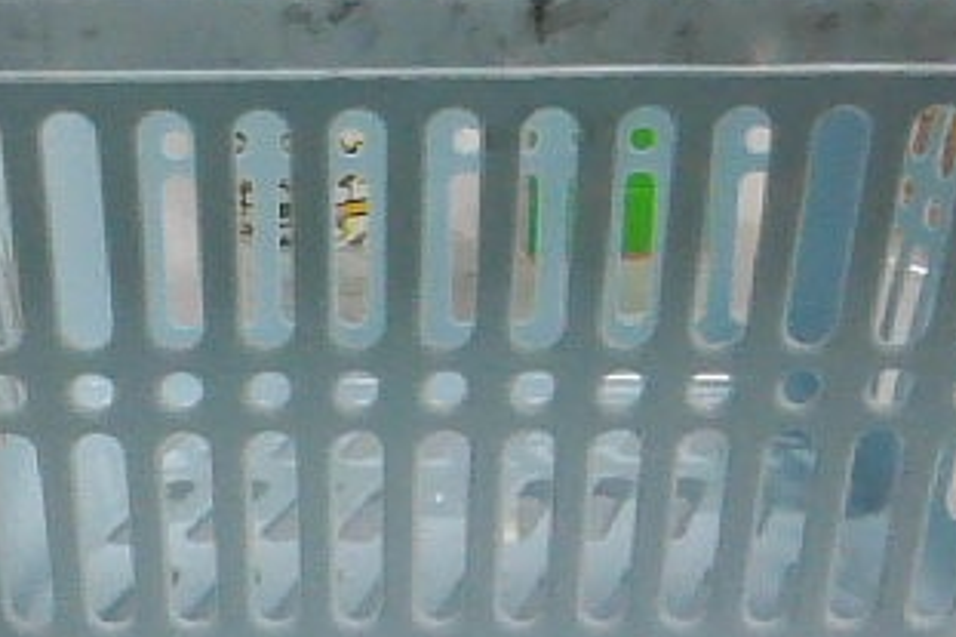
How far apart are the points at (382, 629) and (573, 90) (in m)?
0.136
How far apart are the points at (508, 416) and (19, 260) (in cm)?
10.9
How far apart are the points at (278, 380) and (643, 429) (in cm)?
8.0
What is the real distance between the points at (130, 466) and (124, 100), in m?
0.084
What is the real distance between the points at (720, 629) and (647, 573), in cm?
2.5
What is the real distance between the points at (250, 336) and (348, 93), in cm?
5.8
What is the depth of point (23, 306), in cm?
31.5
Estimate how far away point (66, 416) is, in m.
0.328
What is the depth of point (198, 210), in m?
0.307
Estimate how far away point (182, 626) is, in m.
0.354
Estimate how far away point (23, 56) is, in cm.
27.1
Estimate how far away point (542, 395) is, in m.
0.326
